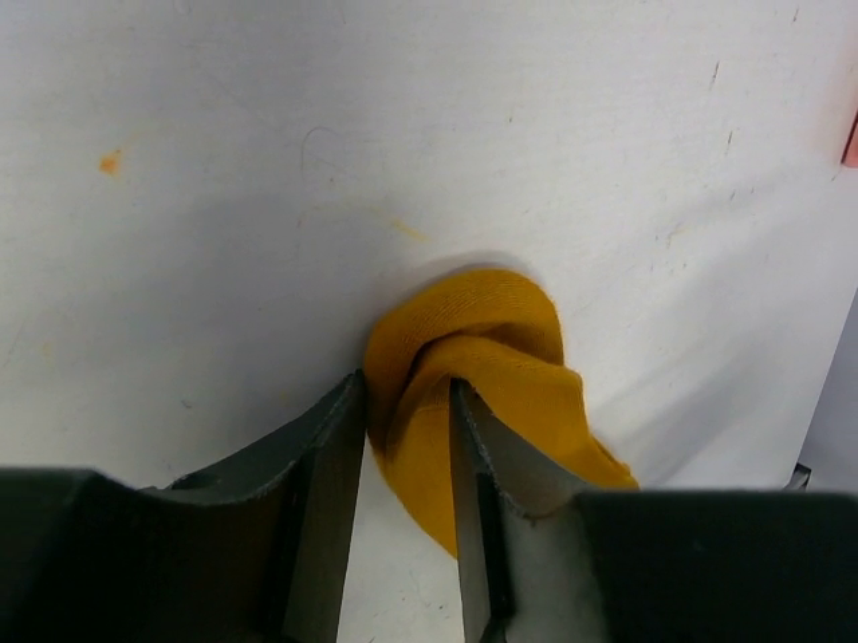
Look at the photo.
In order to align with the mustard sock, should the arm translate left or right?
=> right
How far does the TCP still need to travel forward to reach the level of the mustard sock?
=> around 0.02 m
